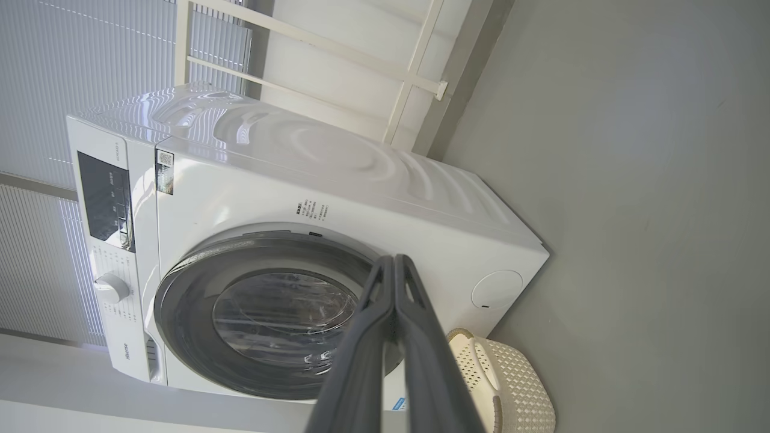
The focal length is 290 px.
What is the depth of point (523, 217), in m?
0.692
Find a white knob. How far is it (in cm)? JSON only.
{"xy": [111, 287], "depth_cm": 49.6}
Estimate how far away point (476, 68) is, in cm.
108.6
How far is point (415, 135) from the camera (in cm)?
132.1
